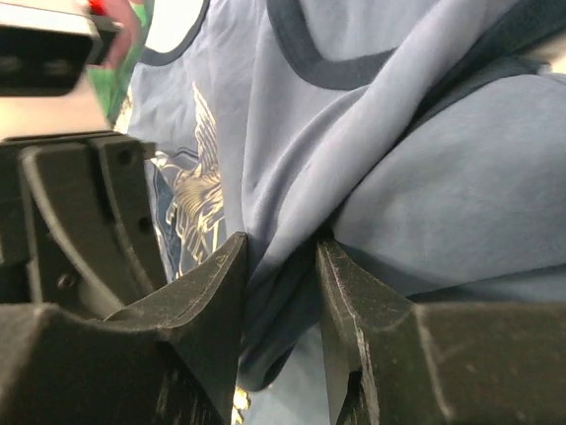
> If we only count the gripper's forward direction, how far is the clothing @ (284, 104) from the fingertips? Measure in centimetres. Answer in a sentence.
Along where the gripper points, the separation between its tips and the clothing @ (284, 104) is 7.2 centimetres.
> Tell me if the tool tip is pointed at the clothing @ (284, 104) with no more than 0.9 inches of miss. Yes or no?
yes
